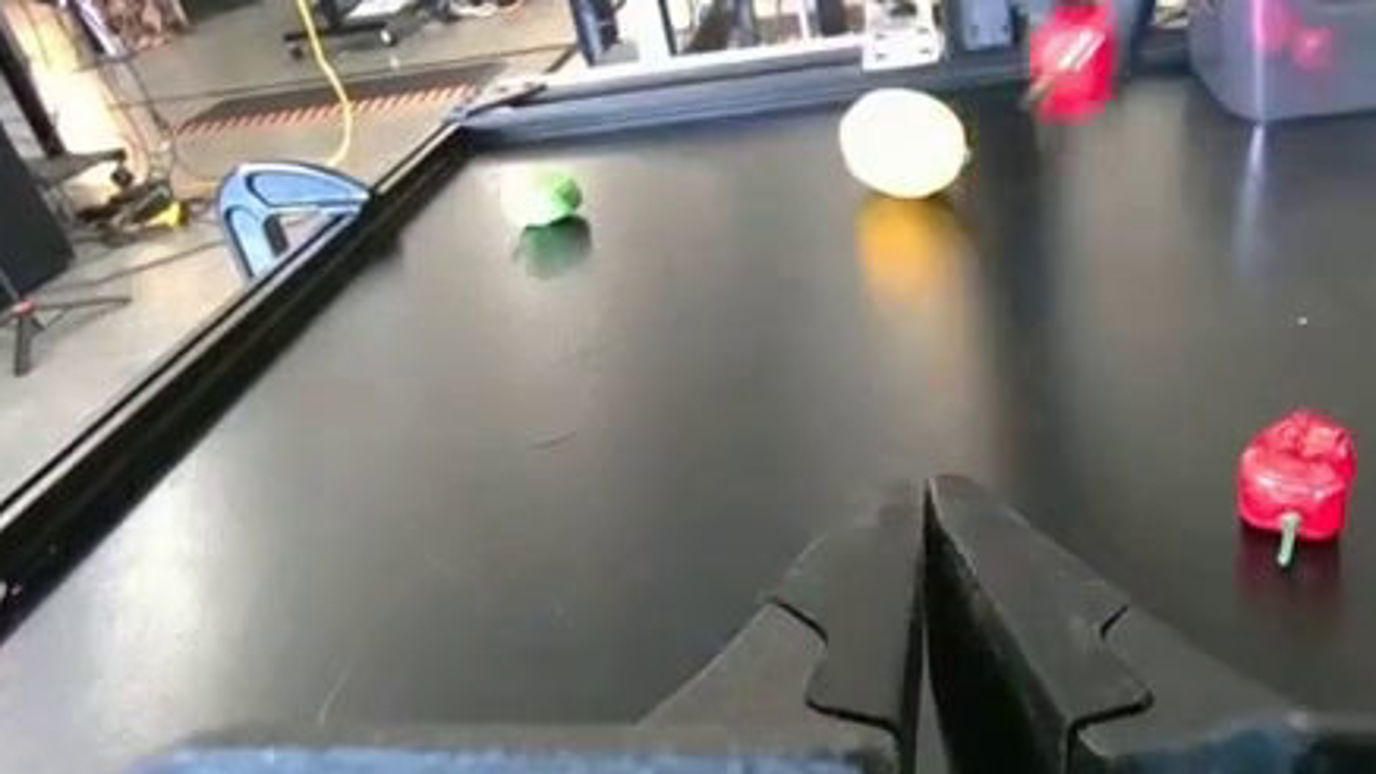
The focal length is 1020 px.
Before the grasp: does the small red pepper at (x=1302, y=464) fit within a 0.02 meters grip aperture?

no

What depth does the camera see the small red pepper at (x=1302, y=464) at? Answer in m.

about 0.264 meters

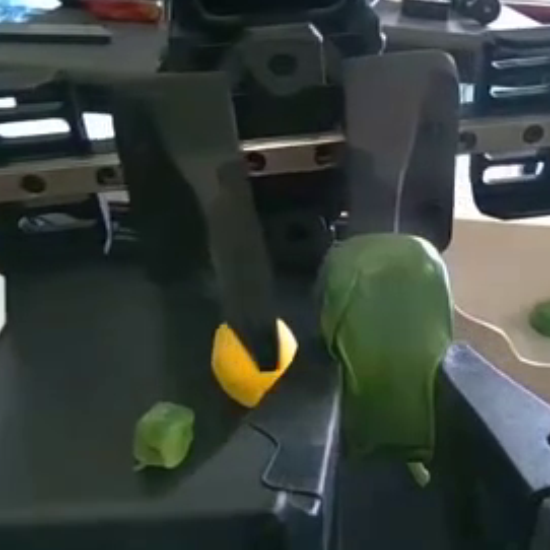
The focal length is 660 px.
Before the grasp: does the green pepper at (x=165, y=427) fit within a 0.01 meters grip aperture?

no

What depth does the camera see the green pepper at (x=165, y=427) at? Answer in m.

about 0.340 meters

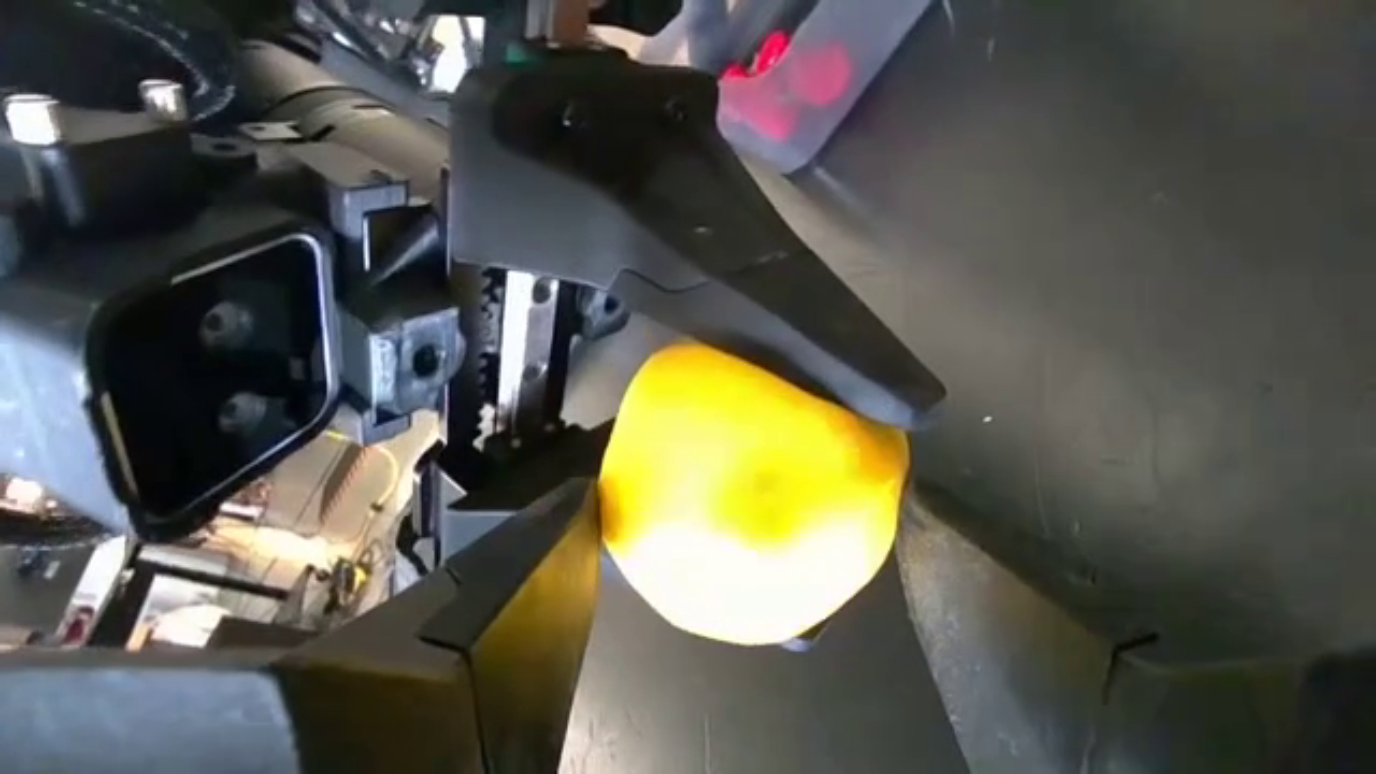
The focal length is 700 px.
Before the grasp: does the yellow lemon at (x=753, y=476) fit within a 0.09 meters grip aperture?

yes

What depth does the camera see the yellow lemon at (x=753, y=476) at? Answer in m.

about 0.096 meters

